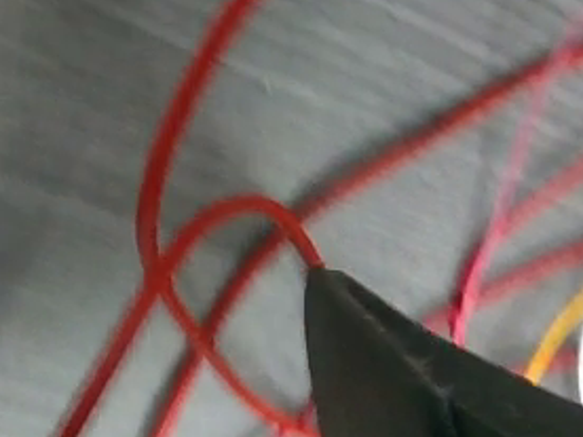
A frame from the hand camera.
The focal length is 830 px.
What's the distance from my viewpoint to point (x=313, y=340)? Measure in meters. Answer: 0.146m
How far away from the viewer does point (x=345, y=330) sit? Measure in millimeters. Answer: 123mm
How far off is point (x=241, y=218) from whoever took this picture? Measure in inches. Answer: 6.3in
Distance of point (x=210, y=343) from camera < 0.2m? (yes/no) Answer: yes
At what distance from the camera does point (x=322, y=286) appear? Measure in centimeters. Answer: 14.1cm
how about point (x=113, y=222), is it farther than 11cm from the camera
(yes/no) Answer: yes
